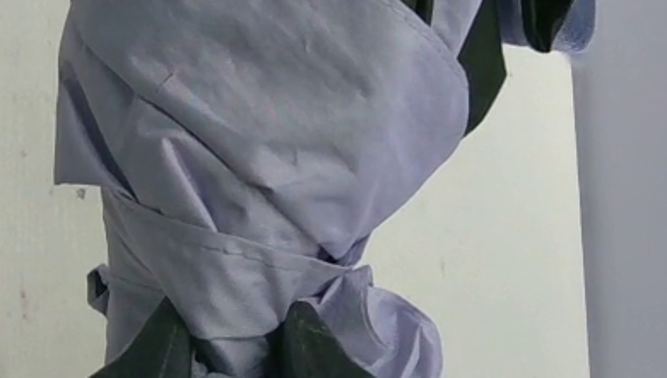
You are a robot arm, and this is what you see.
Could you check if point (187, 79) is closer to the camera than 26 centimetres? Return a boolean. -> true
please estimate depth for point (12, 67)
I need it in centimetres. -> ~30.8 centimetres
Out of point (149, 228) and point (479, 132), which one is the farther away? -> point (479, 132)
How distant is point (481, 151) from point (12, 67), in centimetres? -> ~36.0 centimetres
